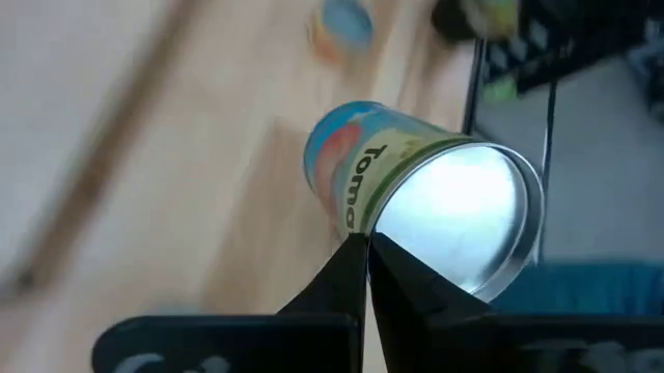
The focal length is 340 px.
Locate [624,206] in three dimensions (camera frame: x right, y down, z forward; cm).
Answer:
(180.3, 10.5, 207.6)

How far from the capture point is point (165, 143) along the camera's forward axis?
0.878ft

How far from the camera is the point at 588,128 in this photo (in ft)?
6.67

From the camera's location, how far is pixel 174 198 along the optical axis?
26.4 centimetres

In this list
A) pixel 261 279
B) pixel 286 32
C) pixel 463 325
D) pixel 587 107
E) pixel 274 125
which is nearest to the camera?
pixel 463 325

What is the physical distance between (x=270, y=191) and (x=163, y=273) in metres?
0.11

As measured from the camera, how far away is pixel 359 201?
11.5 centimetres

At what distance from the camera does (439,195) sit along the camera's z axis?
0.12 m

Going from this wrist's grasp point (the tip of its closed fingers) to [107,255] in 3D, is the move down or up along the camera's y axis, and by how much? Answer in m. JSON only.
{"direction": "down", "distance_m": 0.027}

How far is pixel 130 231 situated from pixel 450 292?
9.84 inches

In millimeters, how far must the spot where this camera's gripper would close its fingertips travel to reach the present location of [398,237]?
19

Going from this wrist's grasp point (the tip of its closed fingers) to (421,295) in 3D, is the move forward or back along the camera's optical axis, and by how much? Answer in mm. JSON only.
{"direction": "back", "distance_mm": 44}

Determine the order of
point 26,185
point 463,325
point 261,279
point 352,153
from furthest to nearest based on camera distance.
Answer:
point 261,279 → point 26,185 → point 352,153 → point 463,325

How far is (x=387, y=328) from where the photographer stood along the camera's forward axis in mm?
83

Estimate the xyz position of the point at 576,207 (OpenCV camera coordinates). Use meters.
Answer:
(1.308, 0.096, 1.807)

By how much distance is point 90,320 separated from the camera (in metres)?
0.23

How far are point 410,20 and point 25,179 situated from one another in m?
0.43

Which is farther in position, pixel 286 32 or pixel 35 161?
pixel 286 32

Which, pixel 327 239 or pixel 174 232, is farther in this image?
pixel 327 239

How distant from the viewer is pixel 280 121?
0.32 metres

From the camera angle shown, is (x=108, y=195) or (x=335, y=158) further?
(x=108, y=195)

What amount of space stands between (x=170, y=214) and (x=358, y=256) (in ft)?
0.72

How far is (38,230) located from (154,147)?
0.09 metres

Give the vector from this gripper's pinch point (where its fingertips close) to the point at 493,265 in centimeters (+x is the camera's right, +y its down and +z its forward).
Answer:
(5.4, 1.2, 2.7)

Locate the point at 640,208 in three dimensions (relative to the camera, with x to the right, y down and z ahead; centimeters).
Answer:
(199.7, 12.3, 217.4)

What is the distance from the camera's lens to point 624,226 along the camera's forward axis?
80.04 inches

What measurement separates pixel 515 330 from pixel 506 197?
0.11 metres
